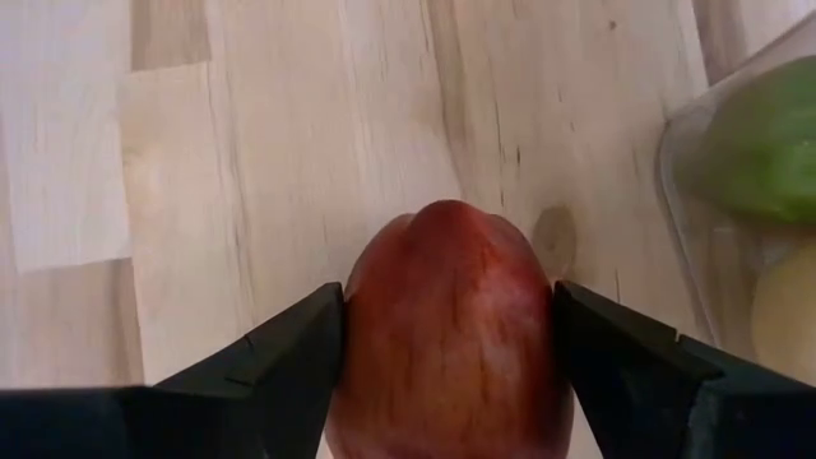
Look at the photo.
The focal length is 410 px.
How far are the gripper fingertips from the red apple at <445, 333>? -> About 0.028 m.
